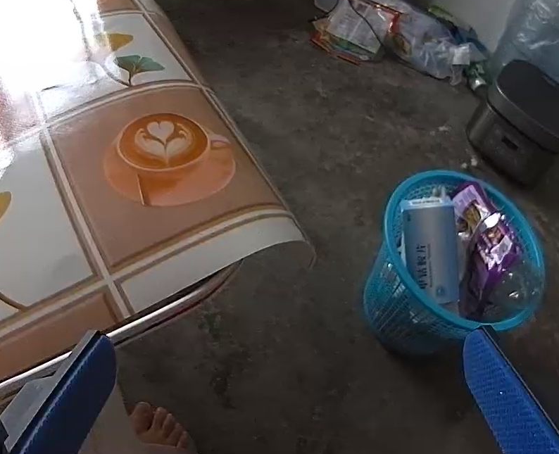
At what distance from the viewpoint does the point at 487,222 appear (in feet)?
1.713

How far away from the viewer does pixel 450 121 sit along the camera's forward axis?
39.84 inches

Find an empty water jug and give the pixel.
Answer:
(548, 30)

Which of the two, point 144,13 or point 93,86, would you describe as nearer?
point 93,86

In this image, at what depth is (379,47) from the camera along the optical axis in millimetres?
1106

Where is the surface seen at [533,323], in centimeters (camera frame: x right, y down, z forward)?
(48.6, 18.9, 71.2)

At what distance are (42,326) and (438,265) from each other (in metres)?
0.466

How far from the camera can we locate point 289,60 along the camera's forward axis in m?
1.046

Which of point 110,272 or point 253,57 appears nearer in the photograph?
point 110,272

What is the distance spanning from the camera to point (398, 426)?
579 mm

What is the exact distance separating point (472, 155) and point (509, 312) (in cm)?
56.5

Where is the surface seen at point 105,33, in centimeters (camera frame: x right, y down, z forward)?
(-11.5, -12.6, 24.7)

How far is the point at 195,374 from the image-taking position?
58.6 cm

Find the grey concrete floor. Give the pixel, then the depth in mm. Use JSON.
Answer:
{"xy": [330, 147], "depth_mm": 884}

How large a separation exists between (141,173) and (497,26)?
57.12 inches

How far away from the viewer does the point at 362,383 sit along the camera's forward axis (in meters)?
0.612

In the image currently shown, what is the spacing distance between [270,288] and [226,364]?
144 mm

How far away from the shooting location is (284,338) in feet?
2.095

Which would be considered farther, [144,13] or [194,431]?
[194,431]

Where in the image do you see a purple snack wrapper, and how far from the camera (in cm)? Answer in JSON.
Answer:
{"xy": [484, 239], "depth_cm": 52.2}
